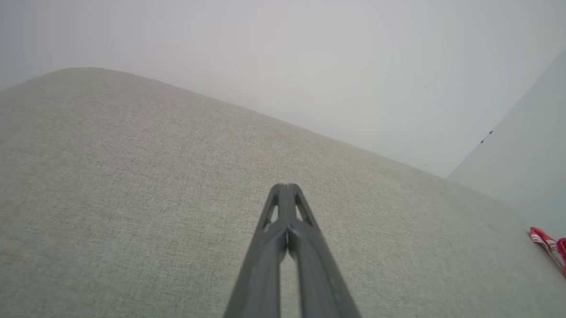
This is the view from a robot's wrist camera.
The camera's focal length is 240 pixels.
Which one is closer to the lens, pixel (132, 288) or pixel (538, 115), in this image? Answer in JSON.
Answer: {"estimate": "pixel (132, 288)"}
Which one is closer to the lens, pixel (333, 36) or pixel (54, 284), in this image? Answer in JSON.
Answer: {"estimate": "pixel (54, 284)"}
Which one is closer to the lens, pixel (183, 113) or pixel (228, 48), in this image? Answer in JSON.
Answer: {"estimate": "pixel (183, 113)"}
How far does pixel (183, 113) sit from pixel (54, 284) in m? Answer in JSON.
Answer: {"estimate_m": 0.251}
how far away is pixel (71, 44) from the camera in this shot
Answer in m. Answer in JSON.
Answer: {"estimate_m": 0.499}
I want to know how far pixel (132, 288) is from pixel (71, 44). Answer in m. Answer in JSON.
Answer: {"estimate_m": 0.599}
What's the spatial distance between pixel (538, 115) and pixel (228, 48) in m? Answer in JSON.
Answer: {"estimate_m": 0.913}
